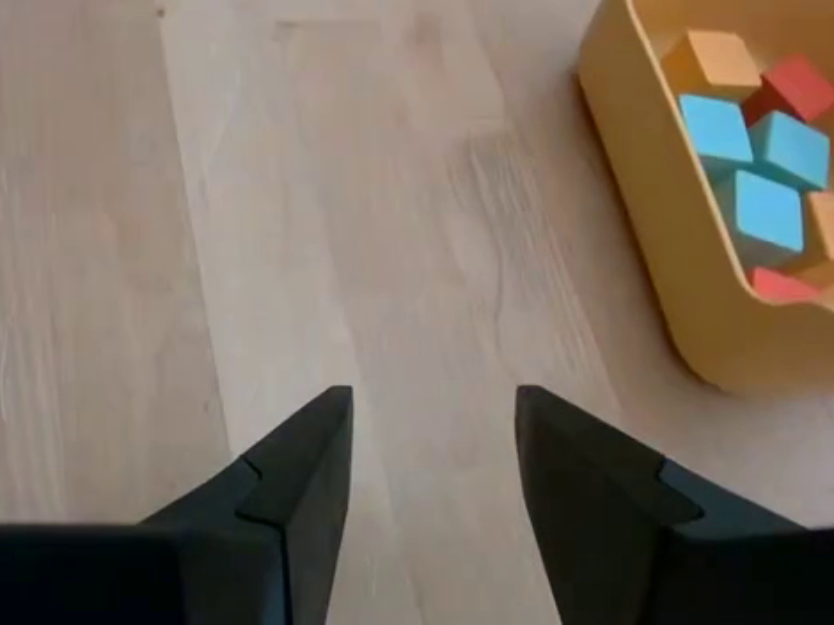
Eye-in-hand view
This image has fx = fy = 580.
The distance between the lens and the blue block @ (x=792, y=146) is 23.9 centimeters.
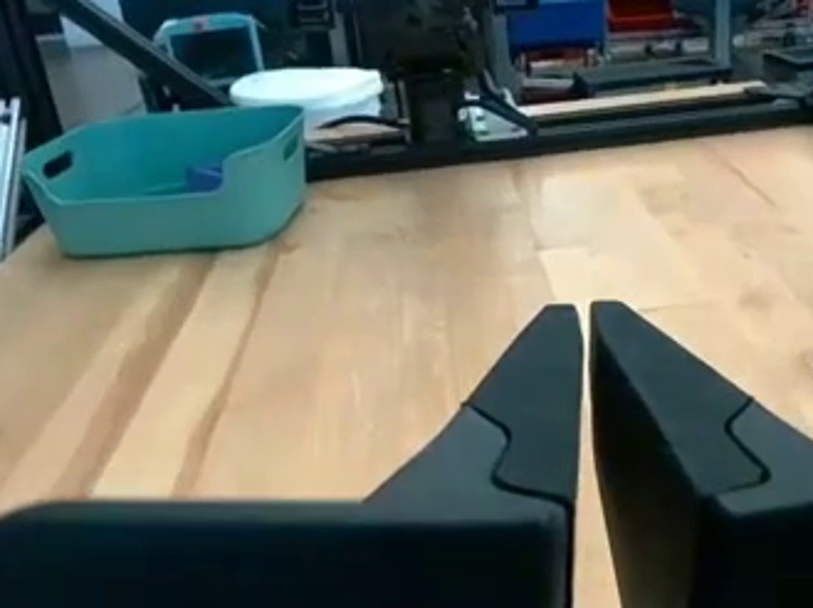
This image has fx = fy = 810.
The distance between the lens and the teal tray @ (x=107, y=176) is 68.3 centimeters.
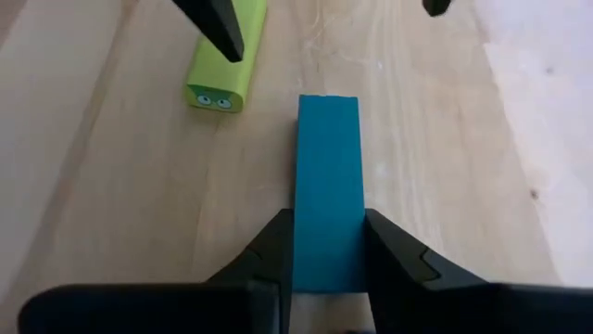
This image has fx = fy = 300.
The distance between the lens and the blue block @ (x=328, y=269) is 8.3 centimeters.
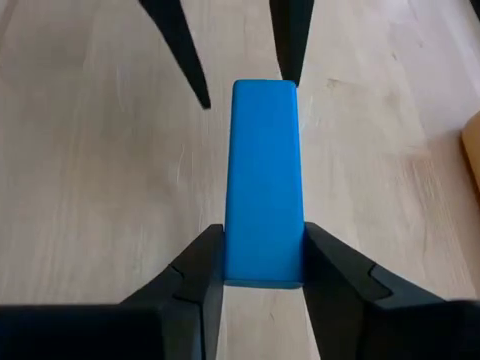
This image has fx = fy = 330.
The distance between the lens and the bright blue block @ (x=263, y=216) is 10.0 centimeters.
